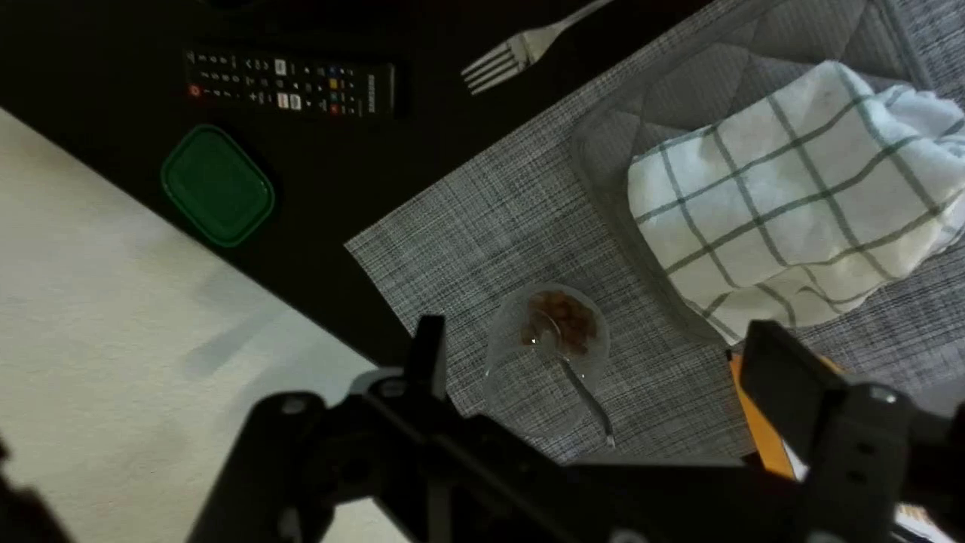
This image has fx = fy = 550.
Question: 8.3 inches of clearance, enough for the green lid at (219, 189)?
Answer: yes

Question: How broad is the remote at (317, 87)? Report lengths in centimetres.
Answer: roughly 4.1 centimetres

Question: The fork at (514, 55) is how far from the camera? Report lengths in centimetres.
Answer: roughly 38.2 centimetres

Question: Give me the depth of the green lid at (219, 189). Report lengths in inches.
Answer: roughly 18.9 inches

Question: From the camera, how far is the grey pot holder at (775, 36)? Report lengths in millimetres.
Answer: roughly 339 millimetres

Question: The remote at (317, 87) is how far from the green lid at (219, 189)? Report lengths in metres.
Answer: roughly 0.145 metres

